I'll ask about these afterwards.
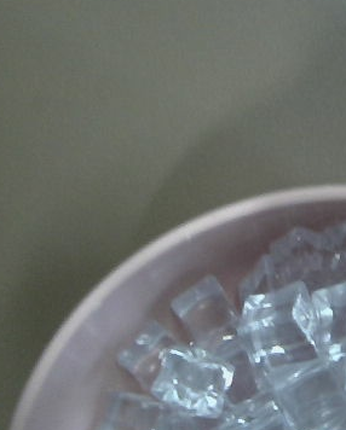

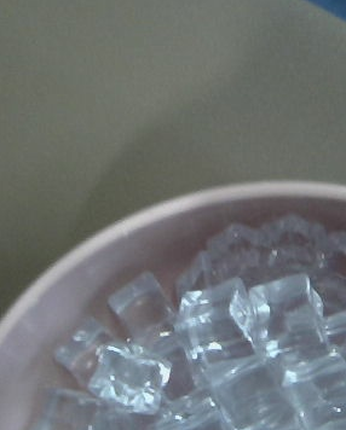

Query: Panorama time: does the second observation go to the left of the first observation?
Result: no
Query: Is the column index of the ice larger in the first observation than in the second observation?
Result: yes
